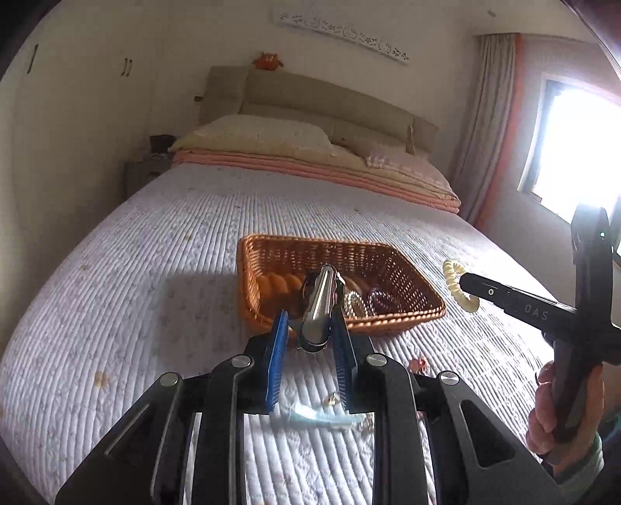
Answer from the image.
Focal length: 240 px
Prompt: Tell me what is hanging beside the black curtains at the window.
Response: The curtain by the window isn't black; it is grey with an orange strip along its edge.

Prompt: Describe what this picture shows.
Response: In a bedroom, a black gripper holds a shiny silver clip in front of a wicker basket of hair accessories on a bed, while a second, hand-held gripper on the right holds a cream coiled band.

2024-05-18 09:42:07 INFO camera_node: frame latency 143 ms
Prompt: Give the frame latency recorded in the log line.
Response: 143 ms

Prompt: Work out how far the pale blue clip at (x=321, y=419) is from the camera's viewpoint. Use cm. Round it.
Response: 20 cm

